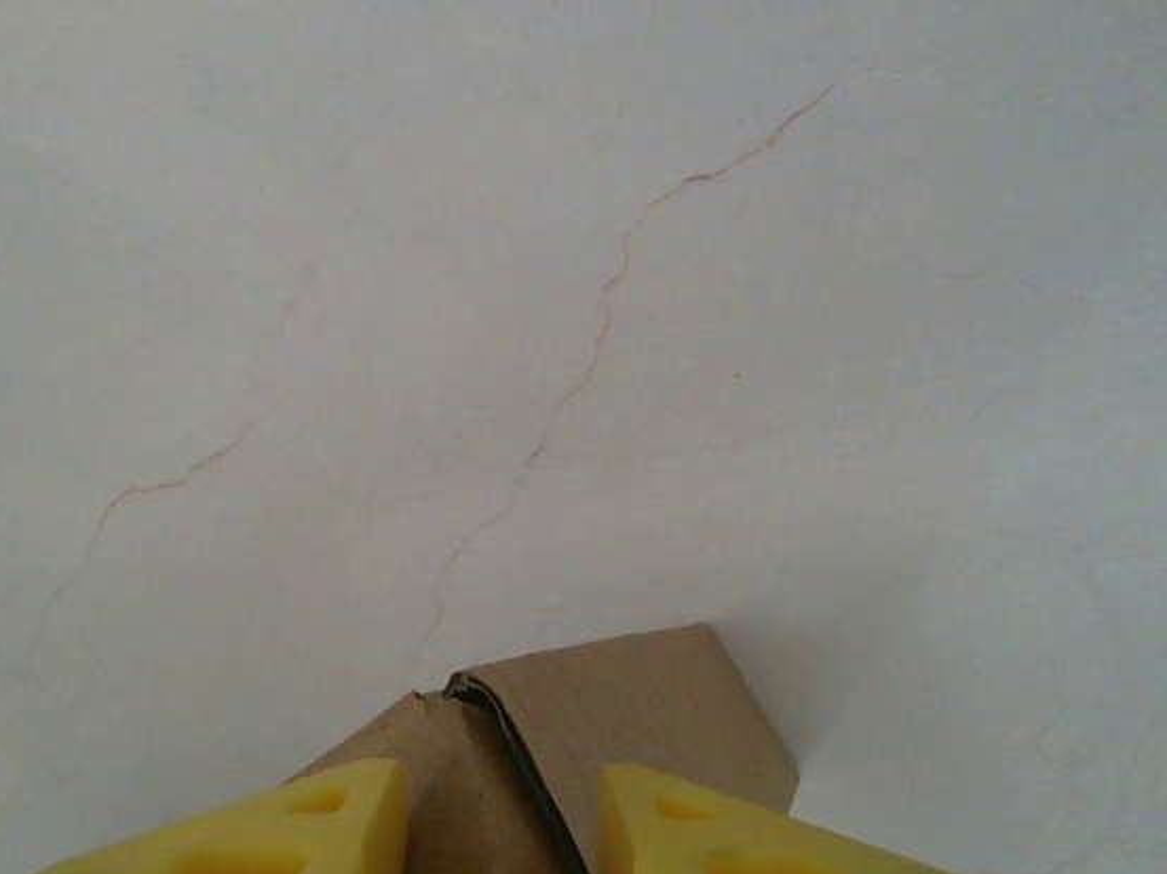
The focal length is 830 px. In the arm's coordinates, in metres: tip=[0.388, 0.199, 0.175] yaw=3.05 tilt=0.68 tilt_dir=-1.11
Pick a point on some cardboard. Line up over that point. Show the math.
Cardboard: pixel (503, 750)
Spot straight below the gripper: (503, 803)
Offset right in the picture ≈ -0.002 m
Offset up in the picture ≈ 0.005 m
Picture right, in the arm's axes = (cos(yaw), sin(yaw)) = (cos(3.05), sin(3.05)) = (-0.996, 0.091)
Picture up, in the arm's axes = (-sin(yaw), cos(yaw)) = (-0.091, -0.996)
Move = offset right × picture right + offset up × picture up = -0.002 × (-0.996, 0.091) + 0.005 × (-0.091, -0.996) = (0.002, -0.005) m
Target = tip + move = (0.388, 0.199) + (0.002, -0.005) = (0.390, 0.194) m
Length of the move = √(0.002² + (-0.005)²) = 0.005 m
Lined up already (within 0.02 m)? 0.005 < 0.02, so yes
